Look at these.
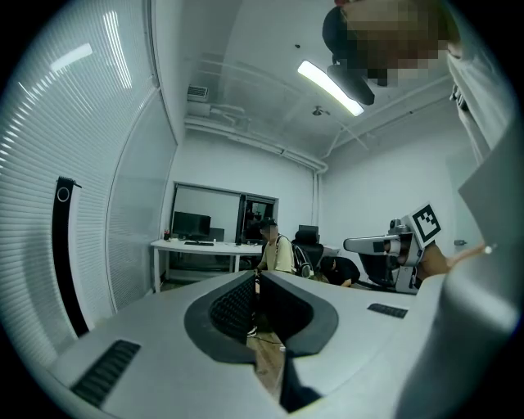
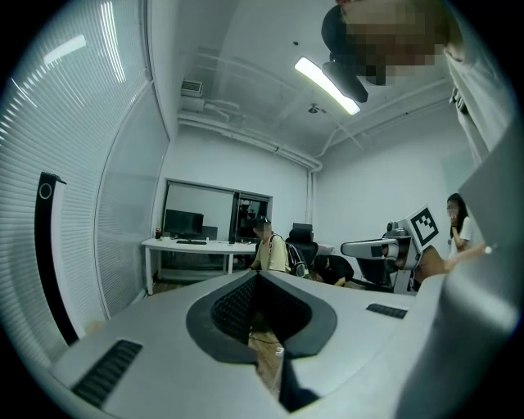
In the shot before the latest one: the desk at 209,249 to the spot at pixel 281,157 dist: 2.5 m
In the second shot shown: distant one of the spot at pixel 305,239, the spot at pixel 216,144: The spot at pixel 216,144
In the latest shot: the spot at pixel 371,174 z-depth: 2.0 m
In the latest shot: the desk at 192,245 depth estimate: 1.6 m
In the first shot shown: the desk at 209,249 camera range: 1.6 m
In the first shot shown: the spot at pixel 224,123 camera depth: 2.1 m
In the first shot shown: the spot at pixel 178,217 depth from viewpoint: 1.8 m
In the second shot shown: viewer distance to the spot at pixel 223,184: 2.3 m
